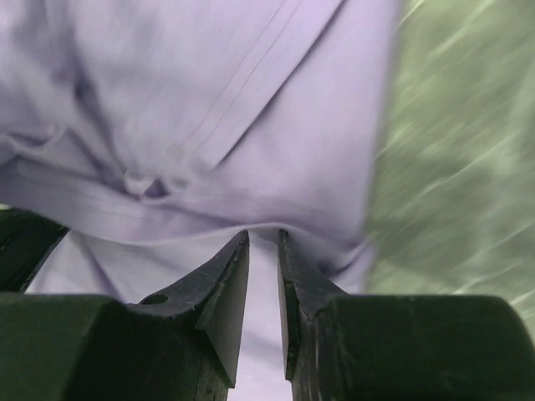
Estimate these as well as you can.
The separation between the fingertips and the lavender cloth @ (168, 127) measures 2.8 in.
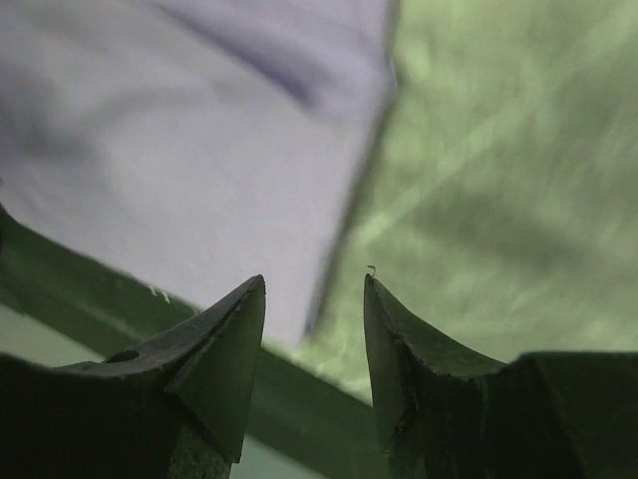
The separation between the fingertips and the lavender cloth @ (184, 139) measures 4.8 in.
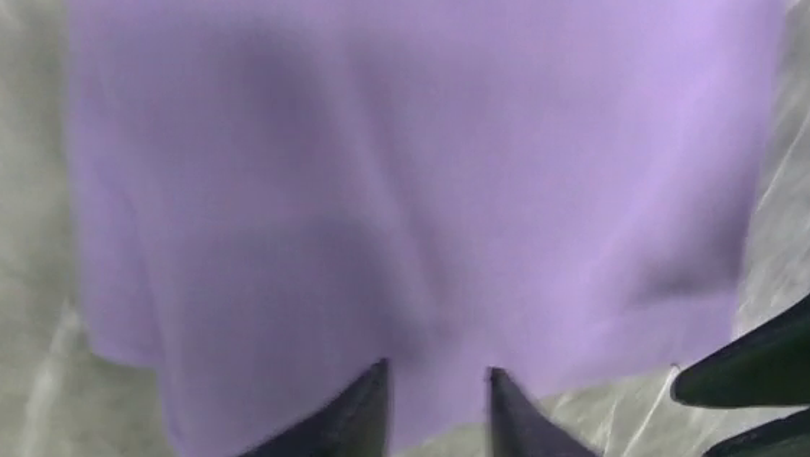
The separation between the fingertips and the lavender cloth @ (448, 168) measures 3.0 in.
